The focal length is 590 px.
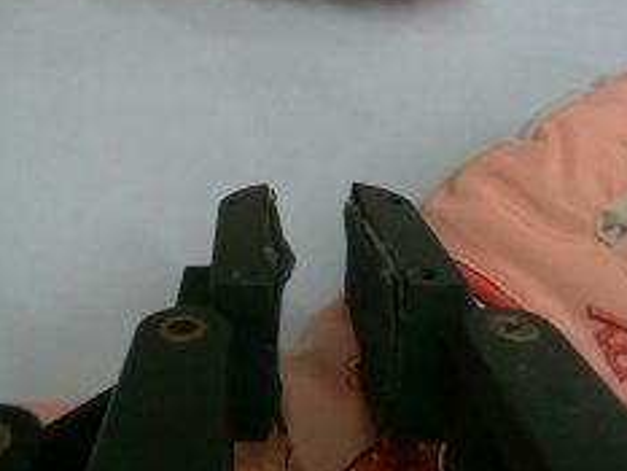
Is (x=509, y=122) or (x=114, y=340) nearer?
(x=114, y=340)

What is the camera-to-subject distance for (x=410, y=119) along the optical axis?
0.595 feet

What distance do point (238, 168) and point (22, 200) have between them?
6.0 cm

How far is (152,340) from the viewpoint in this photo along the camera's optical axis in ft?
0.222

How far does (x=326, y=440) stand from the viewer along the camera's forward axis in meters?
0.089

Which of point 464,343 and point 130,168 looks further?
point 130,168

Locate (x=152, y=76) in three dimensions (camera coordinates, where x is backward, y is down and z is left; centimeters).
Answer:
(-17.3, -4.9, 4.9)

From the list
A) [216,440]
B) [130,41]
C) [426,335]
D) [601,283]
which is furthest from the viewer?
[130,41]

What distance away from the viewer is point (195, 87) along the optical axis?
174mm

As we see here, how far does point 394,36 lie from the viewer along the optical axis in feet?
0.629

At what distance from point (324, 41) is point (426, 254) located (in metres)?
0.121

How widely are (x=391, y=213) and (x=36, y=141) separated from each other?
0.114 metres

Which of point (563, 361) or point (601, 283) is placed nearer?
point (563, 361)

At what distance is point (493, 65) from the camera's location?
0.634 ft

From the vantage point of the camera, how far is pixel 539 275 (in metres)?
0.135

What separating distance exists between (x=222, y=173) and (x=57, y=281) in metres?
0.053

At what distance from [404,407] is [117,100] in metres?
0.129

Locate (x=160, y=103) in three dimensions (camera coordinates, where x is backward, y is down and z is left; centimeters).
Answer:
(-17.0, -3.9, 4.6)

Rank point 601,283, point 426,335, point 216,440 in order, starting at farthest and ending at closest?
point 601,283
point 426,335
point 216,440

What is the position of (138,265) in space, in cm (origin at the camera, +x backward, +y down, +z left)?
(-15.3, 0.8, 4.7)

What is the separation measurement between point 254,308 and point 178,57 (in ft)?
0.404

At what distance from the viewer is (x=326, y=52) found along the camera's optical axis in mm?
185

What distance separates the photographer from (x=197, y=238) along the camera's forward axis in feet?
0.518
